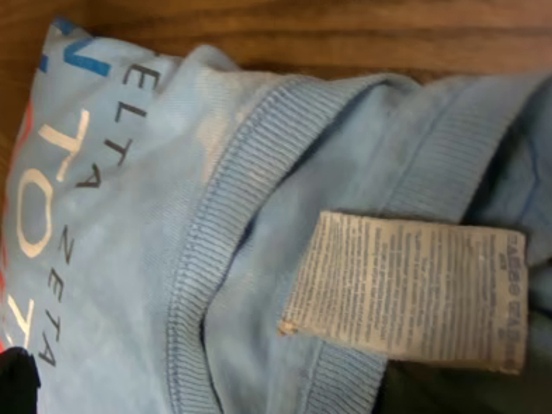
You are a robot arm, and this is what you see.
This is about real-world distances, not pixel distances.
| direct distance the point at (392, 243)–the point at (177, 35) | 12.7 cm |
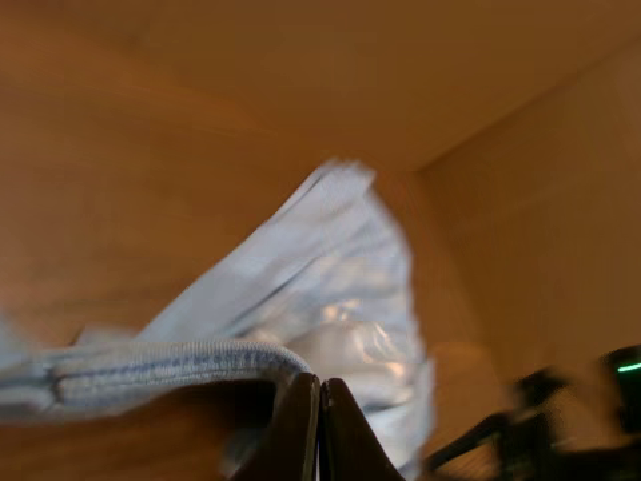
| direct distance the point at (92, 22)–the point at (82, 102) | 10.2 cm |
